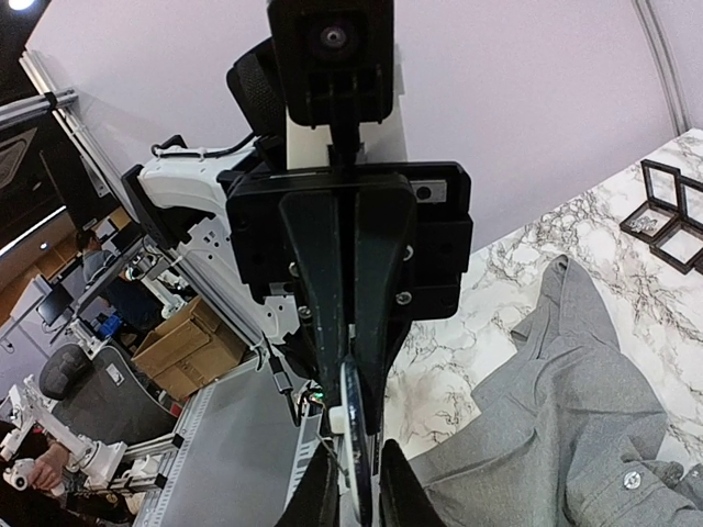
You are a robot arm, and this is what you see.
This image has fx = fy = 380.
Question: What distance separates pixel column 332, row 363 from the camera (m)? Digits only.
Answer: 0.095

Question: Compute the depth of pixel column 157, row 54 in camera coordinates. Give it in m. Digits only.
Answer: 0.528

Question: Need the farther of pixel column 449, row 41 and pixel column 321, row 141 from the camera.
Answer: pixel column 449, row 41

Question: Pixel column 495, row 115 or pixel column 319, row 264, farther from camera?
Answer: pixel column 495, row 115

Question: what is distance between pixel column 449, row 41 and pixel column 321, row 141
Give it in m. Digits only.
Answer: 0.482

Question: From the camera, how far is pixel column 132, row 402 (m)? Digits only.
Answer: 1.379

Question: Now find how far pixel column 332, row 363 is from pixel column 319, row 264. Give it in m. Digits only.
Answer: 0.032

